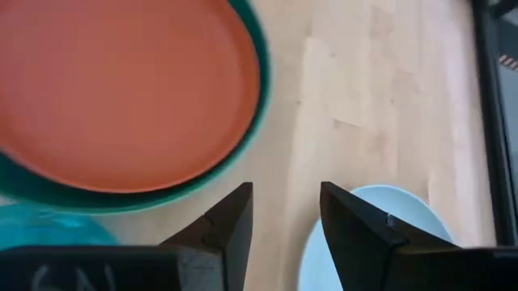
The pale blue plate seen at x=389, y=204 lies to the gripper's right.
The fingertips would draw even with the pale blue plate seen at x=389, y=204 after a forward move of 15.0 centimetres.
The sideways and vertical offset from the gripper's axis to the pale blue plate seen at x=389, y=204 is 13.1 centimetres right and 10.3 centimetres down.
